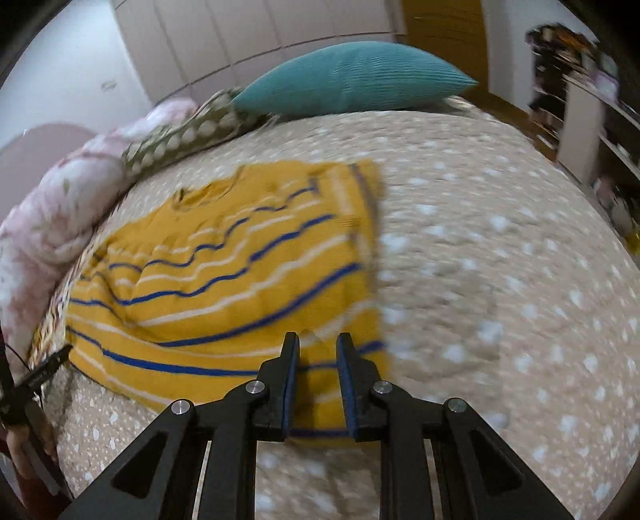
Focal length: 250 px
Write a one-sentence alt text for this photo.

A black gripper reaches towards a striped yellow garment lying on a bed with a patterned cover.

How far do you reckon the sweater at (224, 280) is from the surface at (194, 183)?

31.9 cm

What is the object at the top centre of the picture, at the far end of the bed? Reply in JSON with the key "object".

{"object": "teal pillow"}

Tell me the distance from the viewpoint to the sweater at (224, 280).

15.6 cm.

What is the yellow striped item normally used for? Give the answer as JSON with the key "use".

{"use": "wearing on the upper body"}

